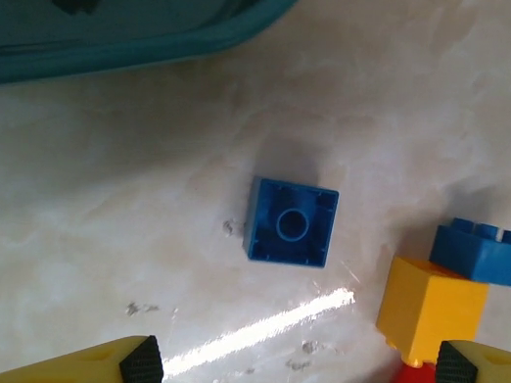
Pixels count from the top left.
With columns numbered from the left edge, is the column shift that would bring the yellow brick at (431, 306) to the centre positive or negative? negative
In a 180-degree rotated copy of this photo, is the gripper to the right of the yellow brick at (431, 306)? yes
